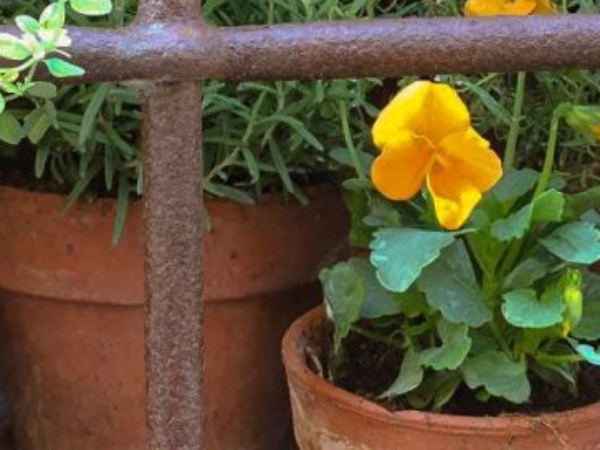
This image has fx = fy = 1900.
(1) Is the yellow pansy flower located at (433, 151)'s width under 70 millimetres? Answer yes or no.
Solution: Yes.
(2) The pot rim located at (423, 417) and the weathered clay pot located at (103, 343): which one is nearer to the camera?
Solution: The pot rim.
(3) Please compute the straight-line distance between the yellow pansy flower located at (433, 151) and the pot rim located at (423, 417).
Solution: 101 millimetres.
